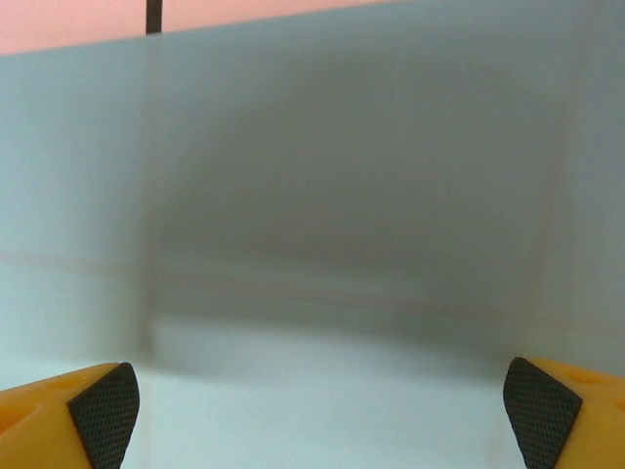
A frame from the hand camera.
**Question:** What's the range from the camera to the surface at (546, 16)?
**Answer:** 3.5 inches

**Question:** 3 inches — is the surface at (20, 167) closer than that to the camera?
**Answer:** no

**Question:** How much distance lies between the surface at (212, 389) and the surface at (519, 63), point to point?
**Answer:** 4.6 inches

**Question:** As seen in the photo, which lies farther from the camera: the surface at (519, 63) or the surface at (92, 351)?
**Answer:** the surface at (92, 351)

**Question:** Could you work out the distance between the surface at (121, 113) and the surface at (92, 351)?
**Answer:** 2.7 inches

